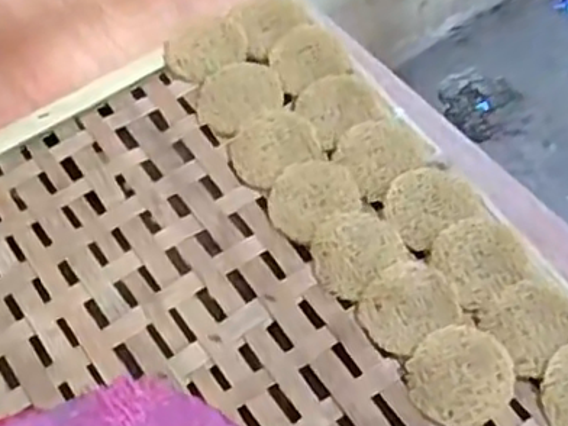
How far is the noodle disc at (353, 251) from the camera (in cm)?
70.2
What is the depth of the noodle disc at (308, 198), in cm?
72.8
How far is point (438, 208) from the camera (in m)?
0.709
